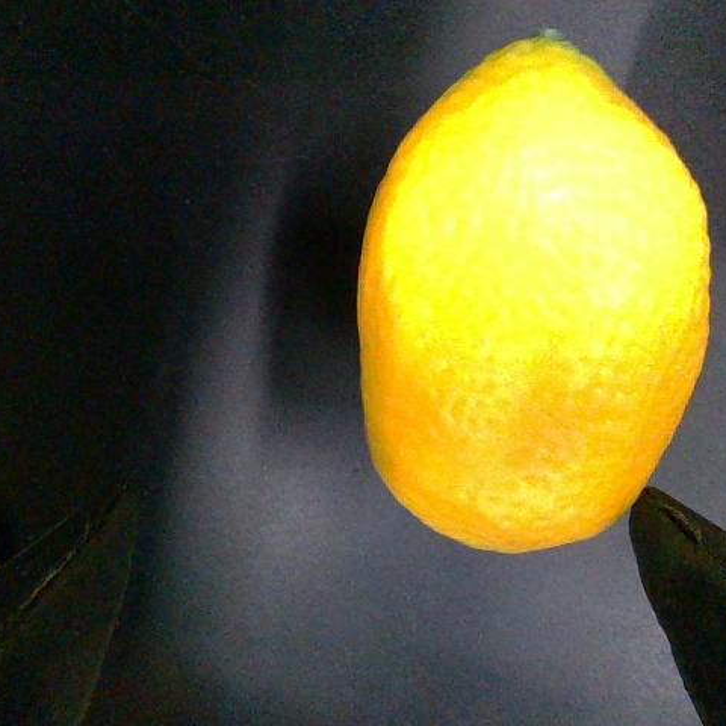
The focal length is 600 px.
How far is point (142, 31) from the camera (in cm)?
14.3
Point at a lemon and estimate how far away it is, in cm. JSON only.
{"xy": [539, 295], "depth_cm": 8.0}
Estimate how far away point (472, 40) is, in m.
0.129
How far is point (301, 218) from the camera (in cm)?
14.4
